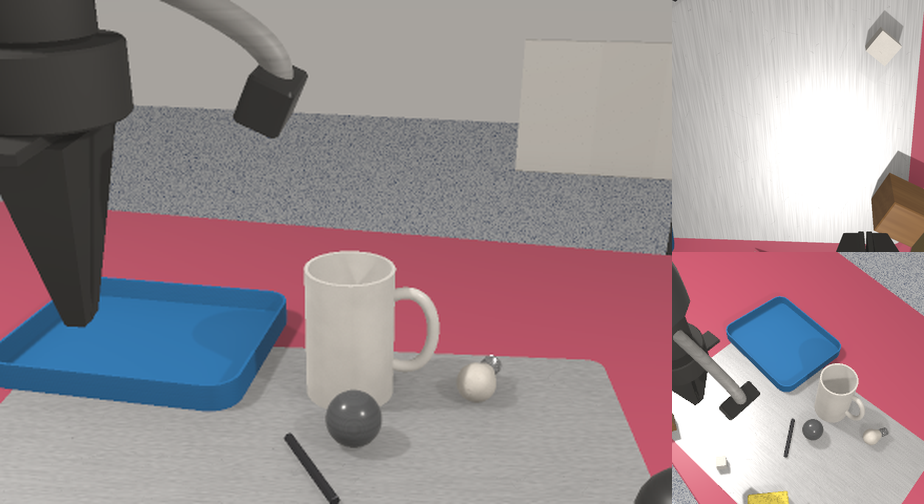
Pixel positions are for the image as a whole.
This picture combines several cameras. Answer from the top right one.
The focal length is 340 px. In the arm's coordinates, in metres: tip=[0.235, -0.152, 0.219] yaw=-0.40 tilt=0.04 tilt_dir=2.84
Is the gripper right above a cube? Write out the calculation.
Cube: pixel (882, 46)
Spot straight below the gripper: (858, 96)
Offset right in the picture ≈ 0.016 m
Offset up in the picture ≈ 0.047 m
Picture right, in the arm's axes = (cos(yaw), sin(yaw)) = (cos(-0.40), sin(-0.40)) = (0.921, -0.389)
Picture up, in the arm's axes = (-sin(yaw), cos(yaw)) = (0.389, 0.921)
Move = offset right × picture right + offset up × picture up = 0.016 × (0.921, -0.389) + 0.047 × (0.389, 0.921) = (0.033, 0.037) m
New position = tip + move = (0.235, -0.152) + (0.033, 0.037) = (0.268, -0.115) m
Distance to move = √(0.033² + 0.037²) = 0.050 m
Lined up (within 0.02 m)? 0.050 ≥ 0.02, so no
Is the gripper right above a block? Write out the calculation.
Block: pixel (901, 210)
Spot straight below the gripper: (858, 96)
Offset right in the picture ≈ 0.036 m
Offset up in the picture ≈ -0.083 m
Picture right, in the arm's axes = (cos(yaw), sin(yaw)) = (cos(-0.40), sin(-0.40)) = (0.921, -0.389)
Picture up, in the arm's axes = (-sin(yaw), cos(yaw)) = (0.389, 0.921)
Move = offset right × picture right + offset up × picture up = 0.036 × (0.921, -0.389) + (-0.083) × (0.389, 0.921) = (0.001, -0.090) m
New position = tip + move = (0.235, -0.152) + (0.001, -0.090) = (0.236, -0.242) m
Distance to move = √(0.001² + (-0.090)²) = 0.090 m
Lined up (within 0.02 m)? 0.090 ≥ 0.02, so no
